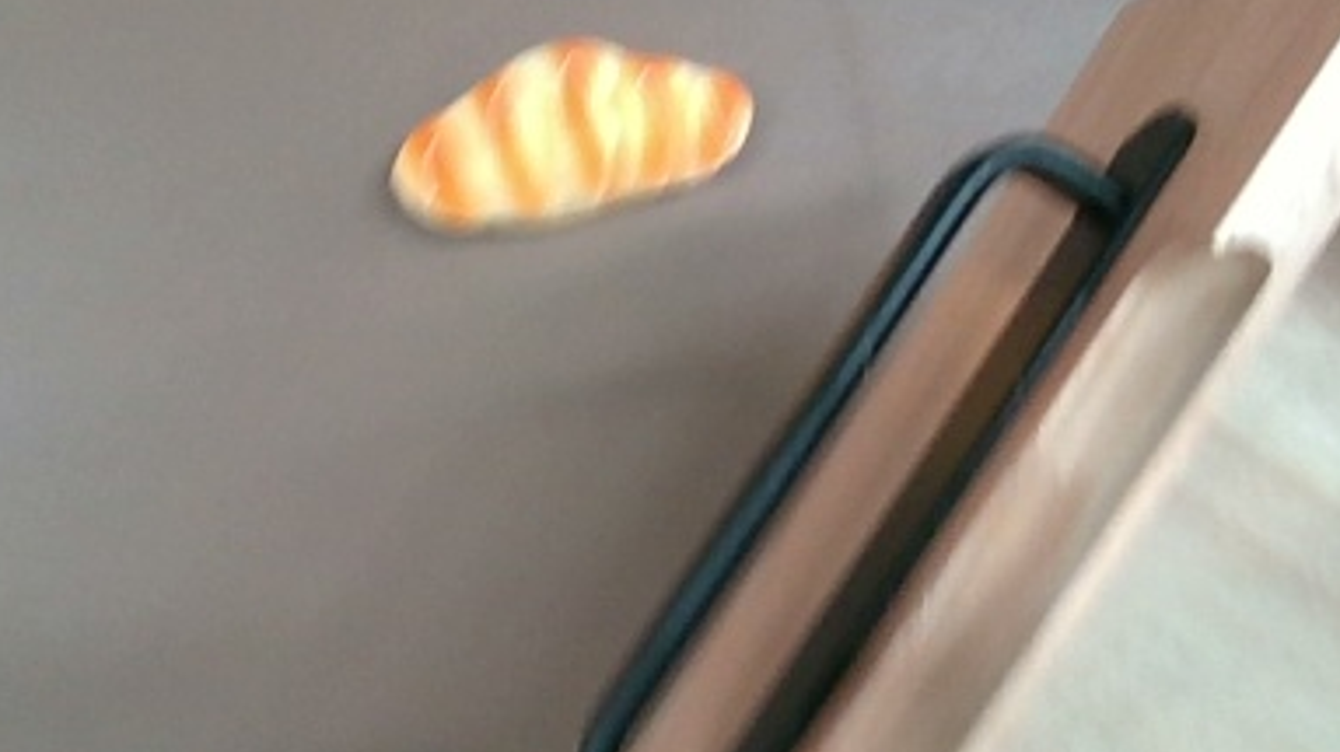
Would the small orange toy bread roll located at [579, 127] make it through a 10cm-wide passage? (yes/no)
Yes

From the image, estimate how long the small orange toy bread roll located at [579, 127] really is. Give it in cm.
Approx. 13cm

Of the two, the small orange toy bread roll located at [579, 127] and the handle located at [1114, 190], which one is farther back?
The small orange toy bread roll

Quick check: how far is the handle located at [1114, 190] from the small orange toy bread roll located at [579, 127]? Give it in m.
Approx. 0.29m

